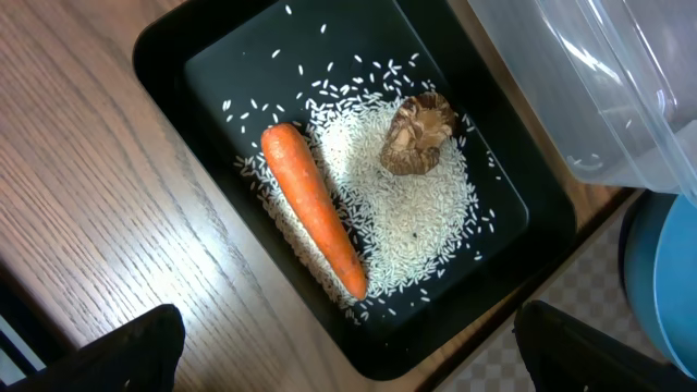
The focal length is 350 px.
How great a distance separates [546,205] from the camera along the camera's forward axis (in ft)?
0.86

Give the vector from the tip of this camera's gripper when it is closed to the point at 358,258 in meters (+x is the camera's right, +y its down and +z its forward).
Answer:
(0.007, 0.012, 0.169)

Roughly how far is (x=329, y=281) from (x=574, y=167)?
8.29 inches

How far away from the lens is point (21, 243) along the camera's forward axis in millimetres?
239

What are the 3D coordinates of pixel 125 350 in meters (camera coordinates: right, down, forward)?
(-0.046, 0.031, 0.072)

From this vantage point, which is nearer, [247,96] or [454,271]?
[247,96]

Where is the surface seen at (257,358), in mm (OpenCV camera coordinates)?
(-70, 121, 263)

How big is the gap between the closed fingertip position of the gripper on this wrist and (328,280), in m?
0.17

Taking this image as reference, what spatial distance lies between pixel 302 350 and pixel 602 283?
252 millimetres

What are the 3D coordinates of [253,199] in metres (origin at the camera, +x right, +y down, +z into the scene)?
(-0.070, 0.002, 0.253)

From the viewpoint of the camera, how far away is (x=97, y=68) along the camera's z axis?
0.780 ft

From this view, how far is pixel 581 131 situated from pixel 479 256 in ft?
0.38

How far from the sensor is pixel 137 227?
0.25 meters

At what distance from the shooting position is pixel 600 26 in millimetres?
179

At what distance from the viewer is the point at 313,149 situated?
0.836ft

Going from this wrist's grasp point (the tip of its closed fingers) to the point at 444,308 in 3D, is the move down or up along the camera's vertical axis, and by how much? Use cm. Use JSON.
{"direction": "down", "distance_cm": 5.1}

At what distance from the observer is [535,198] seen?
269 mm

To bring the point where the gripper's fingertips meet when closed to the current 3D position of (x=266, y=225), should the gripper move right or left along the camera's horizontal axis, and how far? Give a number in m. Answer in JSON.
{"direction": "left", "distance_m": 0.060}

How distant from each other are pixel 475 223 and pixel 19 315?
33.1cm

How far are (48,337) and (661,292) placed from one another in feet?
1.57

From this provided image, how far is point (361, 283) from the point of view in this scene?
25.2 centimetres

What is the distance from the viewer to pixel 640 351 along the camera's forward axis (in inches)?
11.81

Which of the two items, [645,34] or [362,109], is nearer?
[362,109]

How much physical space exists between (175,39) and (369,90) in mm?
132

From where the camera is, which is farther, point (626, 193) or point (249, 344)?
point (626, 193)
